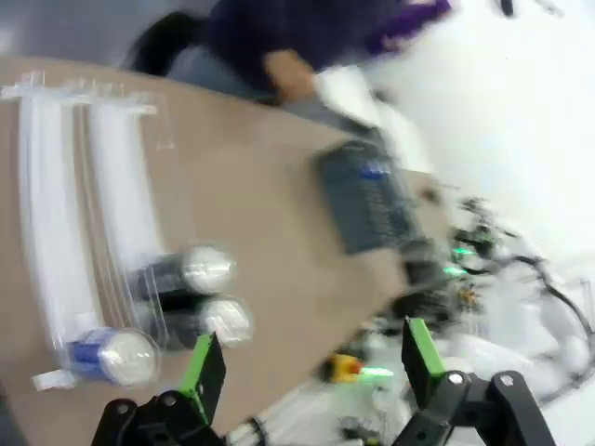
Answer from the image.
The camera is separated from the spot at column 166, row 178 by 19 inches.
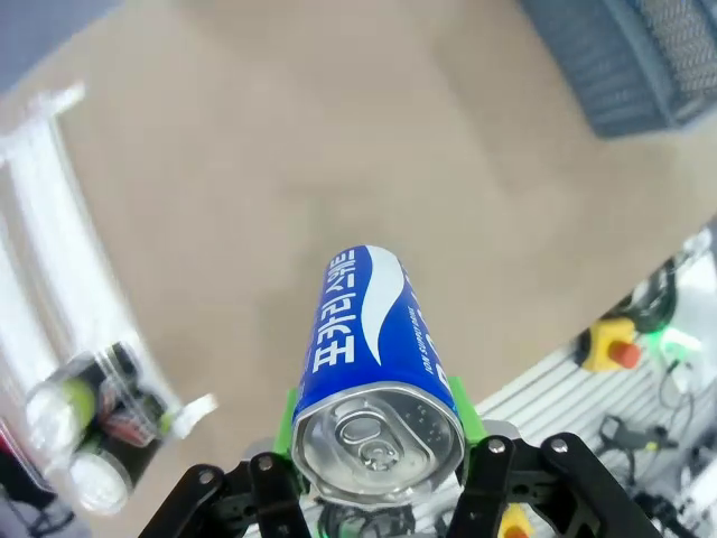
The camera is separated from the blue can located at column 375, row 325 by 5 inches.
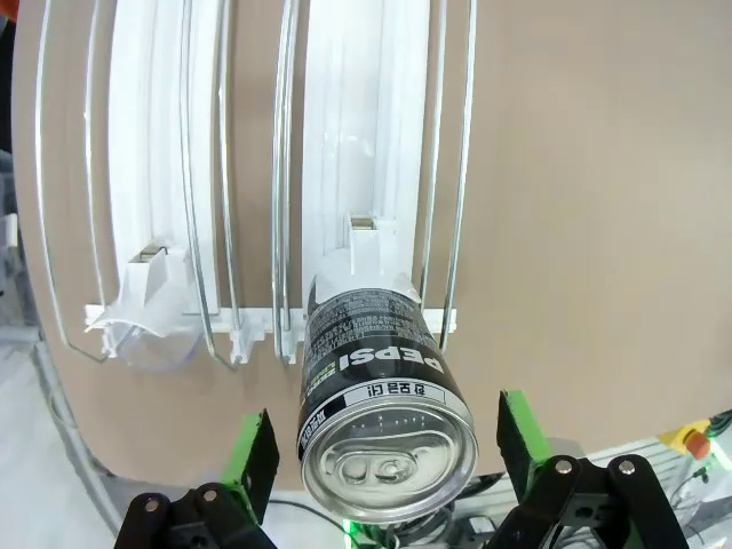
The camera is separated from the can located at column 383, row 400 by 4 inches.
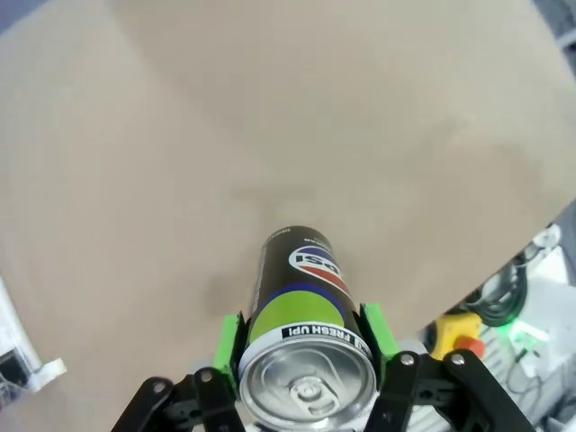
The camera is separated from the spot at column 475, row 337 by 17 inches.
